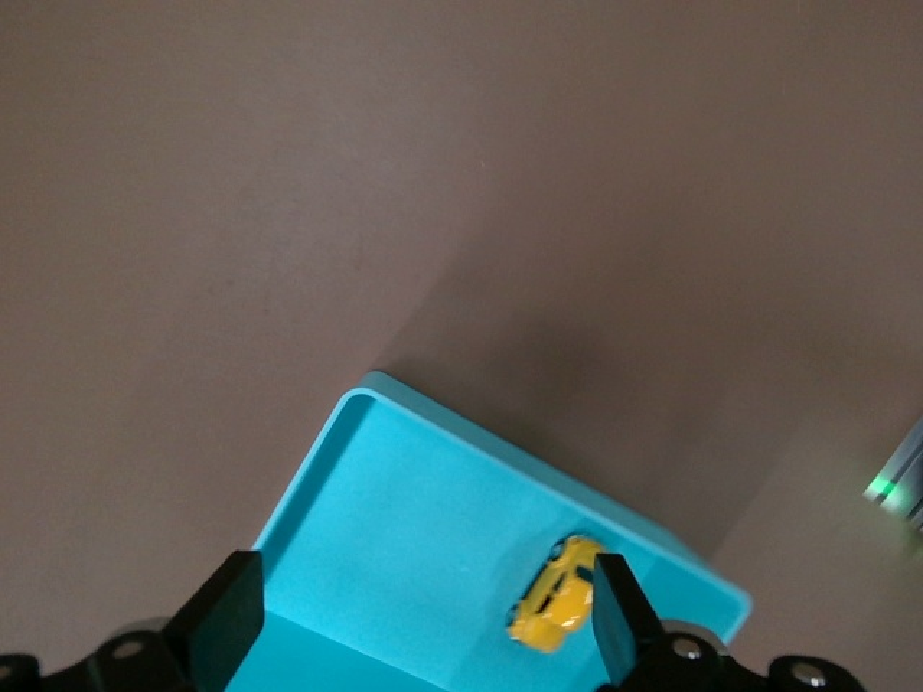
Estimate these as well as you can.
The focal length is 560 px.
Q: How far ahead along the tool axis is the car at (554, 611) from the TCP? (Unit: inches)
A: Roughly 9.9 inches.
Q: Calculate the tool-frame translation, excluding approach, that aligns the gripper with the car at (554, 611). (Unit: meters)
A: Move 0.078 meters to the right and 0.161 meters down.
